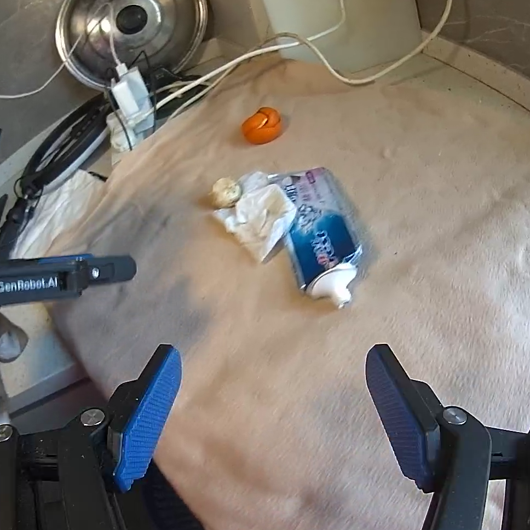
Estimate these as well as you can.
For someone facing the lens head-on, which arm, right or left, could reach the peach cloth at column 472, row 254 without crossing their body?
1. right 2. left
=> 2
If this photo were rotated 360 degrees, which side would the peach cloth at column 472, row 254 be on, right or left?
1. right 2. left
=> 1
